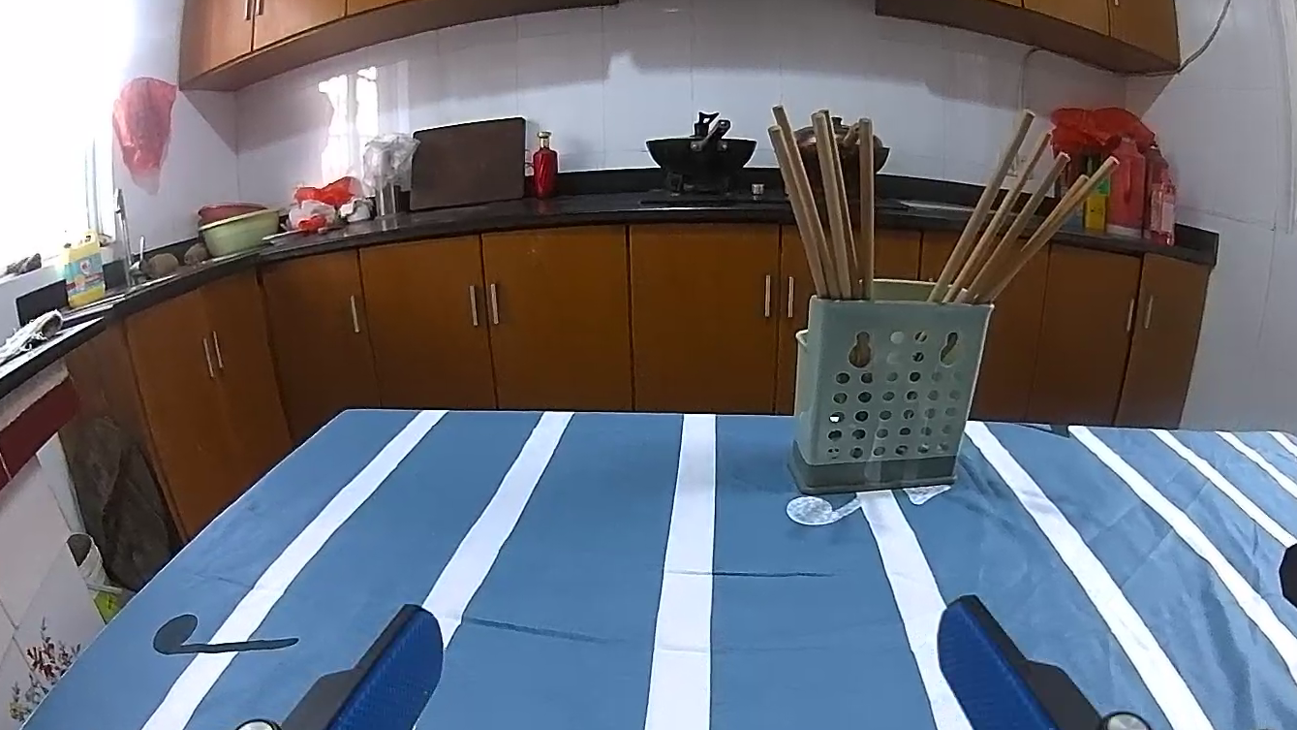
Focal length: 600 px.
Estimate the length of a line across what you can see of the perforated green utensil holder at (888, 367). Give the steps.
True size ~ 15.6 cm
Edges: (885, 488), (896, 280)
Apparent size = sqrt((896 - 885)**2 + (488 - 280)**2) = 208 px
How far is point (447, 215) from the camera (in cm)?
160.1
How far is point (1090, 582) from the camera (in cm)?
31.6
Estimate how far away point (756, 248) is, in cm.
144.7
